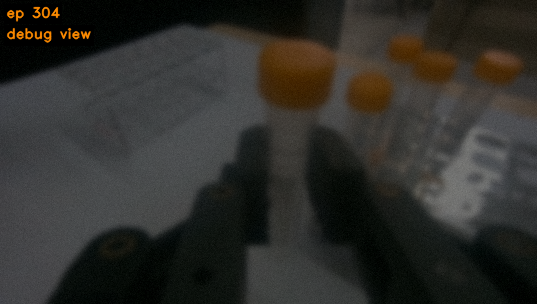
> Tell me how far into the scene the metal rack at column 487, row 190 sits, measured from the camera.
Approximately 0.151 m
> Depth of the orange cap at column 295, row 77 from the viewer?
Approximately 0.065 m
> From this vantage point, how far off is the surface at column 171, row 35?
Approximately 0.348 m
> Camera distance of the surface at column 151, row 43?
Approximately 0.325 m
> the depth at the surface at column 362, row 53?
Approximately 2.206 m
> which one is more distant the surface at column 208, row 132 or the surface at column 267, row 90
The surface at column 208, row 132
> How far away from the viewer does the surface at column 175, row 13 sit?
Approximately 0.951 m
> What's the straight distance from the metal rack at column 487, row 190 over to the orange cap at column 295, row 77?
Approximately 0.148 m
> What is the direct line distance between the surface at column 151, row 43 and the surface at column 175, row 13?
Approximately 0.741 m
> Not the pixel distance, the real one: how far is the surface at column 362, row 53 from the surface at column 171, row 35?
Approximately 2.154 m
